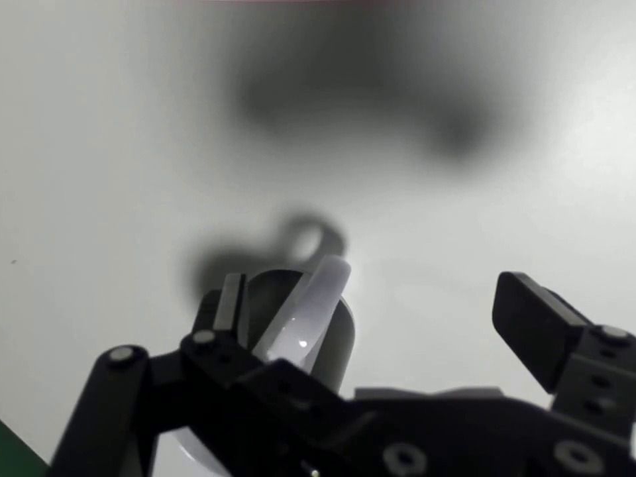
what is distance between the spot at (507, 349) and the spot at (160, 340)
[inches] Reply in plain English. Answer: A straight line from the spot at (507, 349) to the spot at (160, 340) would be 10.3 in long.
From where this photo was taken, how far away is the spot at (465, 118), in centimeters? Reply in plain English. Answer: The estimated depth of the spot at (465, 118) from the camera is 22.9 cm.
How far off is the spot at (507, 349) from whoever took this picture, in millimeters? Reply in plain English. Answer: The depth of the spot at (507, 349) is 281 mm.
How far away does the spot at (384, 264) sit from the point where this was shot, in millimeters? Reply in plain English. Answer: From where the picture was taken, the spot at (384, 264) is about 279 mm away.
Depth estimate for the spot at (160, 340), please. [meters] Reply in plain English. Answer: The distance from the camera to the spot at (160, 340) is 0.372 m.
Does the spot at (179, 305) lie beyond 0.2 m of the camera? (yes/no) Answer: yes
